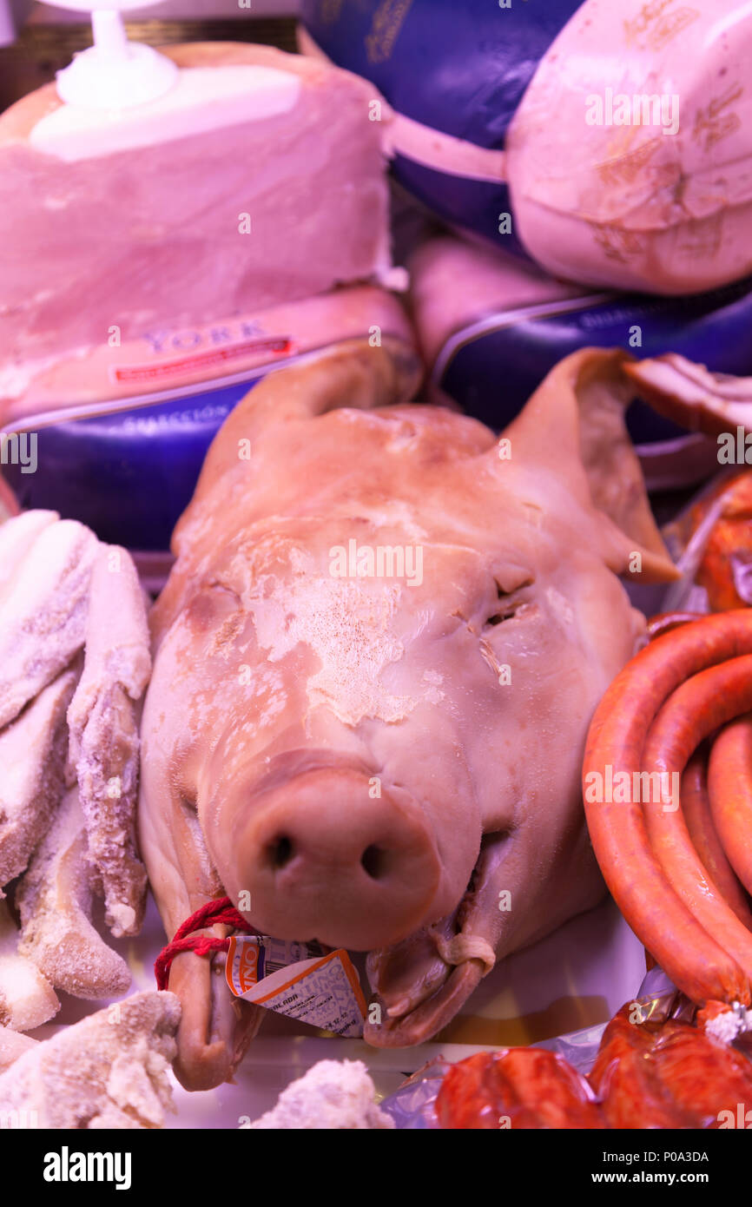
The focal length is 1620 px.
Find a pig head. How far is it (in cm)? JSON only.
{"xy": [393, 674], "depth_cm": 67.0}
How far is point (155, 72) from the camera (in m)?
0.854
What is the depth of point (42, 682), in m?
0.744
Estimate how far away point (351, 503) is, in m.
0.745
